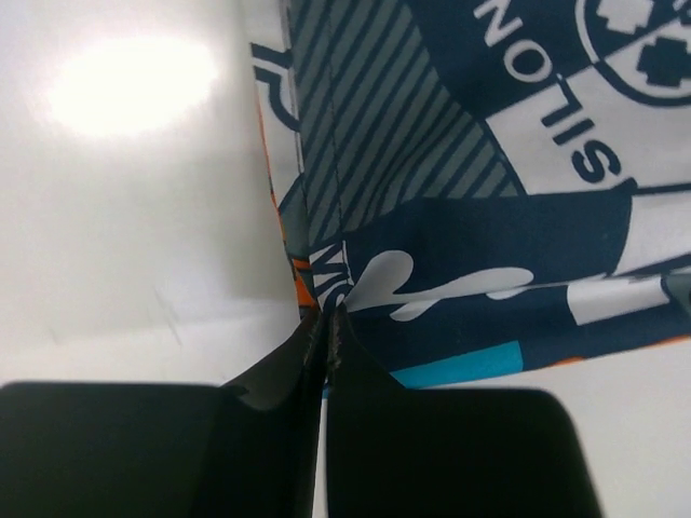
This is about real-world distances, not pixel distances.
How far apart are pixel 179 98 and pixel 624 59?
0.129m

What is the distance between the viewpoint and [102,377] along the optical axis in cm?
15.7

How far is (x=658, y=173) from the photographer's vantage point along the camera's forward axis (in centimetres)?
13.6

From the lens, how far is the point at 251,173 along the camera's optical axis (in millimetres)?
132

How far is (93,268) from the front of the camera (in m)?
0.138

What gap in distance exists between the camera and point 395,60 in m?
0.118

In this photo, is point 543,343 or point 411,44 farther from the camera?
point 543,343

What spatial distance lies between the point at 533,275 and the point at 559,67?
0.066 meters

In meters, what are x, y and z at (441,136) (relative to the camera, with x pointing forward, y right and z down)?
(0.128, 0.029, -0.038)

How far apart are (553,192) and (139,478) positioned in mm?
139

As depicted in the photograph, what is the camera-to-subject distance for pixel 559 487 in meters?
0.029

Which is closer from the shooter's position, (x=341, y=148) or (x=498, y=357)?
(x=341, y=148)

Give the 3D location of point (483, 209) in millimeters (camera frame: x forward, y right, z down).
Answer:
(136, 44, -17)

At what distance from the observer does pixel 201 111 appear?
0.400 feet

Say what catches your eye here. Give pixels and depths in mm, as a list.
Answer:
- hem [325,292]: 143 mm

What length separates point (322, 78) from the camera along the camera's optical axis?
119 mm

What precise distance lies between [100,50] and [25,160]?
0.039 m
